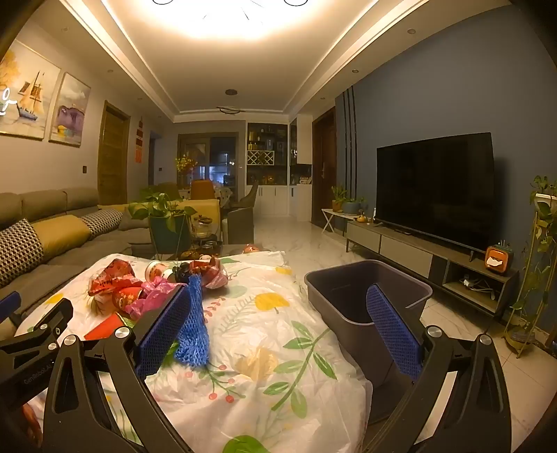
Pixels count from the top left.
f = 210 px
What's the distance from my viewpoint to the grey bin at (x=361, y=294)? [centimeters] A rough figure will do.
54 centimetres.
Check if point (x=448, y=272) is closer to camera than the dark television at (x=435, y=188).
Yes.
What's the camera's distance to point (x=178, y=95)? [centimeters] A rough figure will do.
327 centimetres.
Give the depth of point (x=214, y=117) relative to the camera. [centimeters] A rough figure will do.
449 centimetres.
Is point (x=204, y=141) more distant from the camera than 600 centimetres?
No.
